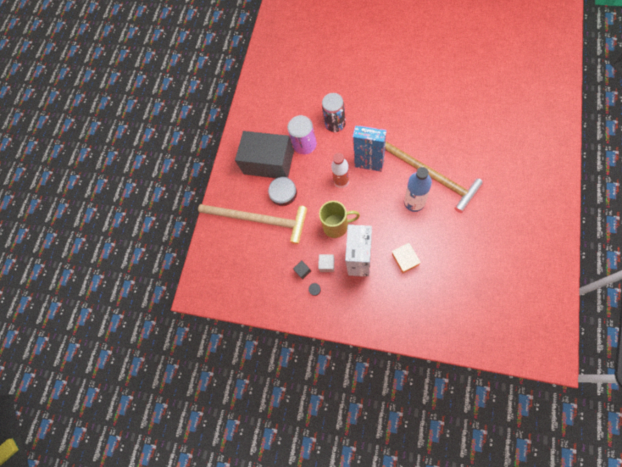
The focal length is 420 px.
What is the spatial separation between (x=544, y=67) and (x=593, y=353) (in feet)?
4.10

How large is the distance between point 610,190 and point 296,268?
1.75m

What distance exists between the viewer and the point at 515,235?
1.16m

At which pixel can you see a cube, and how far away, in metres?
(302,269), 1.175 metres

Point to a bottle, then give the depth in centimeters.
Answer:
[340,170], 117.6 centimeters

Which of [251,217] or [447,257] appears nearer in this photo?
[447,257]

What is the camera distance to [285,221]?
123.9 cm

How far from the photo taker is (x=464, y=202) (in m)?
1.19

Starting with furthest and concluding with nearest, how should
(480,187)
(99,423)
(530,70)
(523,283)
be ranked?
(99,423)
(530,70)
(480,187)
(523,283)

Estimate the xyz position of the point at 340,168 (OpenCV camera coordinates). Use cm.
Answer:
(8.1, -18.0, 116.8)

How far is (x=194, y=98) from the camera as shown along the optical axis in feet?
8.24

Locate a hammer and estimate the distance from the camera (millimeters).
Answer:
(440, 178), 1221 millimeters

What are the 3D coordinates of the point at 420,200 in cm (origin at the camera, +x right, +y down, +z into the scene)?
(29.9, -9.0, 114.4)

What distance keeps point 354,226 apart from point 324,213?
16.1 centimetres

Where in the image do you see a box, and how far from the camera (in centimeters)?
[358,250], 104.2 centimeters

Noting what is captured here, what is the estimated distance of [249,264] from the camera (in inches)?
48.75

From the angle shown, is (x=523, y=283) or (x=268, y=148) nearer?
(x=523, y=283)

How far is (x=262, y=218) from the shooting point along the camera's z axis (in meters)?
1.25

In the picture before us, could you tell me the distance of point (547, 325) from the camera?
3.540 feet

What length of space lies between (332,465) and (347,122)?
1420mm

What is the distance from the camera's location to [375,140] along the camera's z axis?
3.663 ft
